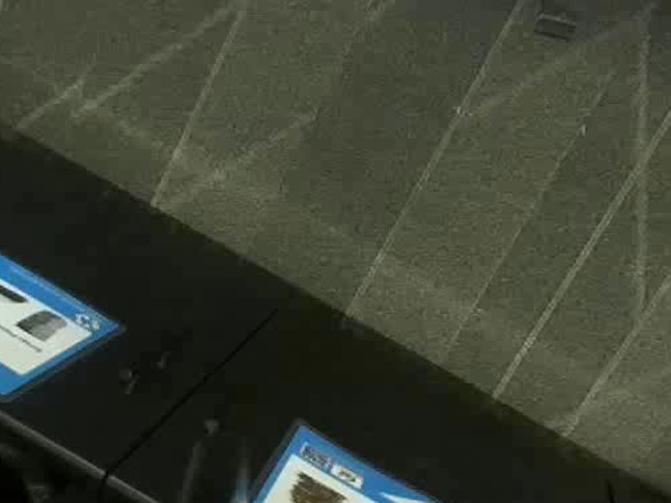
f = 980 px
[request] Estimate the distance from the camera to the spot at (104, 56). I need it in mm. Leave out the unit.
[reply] 1350
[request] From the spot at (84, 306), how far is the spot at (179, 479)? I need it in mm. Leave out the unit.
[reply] 271
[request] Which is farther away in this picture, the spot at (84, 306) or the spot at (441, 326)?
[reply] spot at (441, 326)
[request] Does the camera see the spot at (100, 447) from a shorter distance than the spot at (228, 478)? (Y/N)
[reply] N
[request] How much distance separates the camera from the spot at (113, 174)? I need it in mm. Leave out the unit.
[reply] 1379
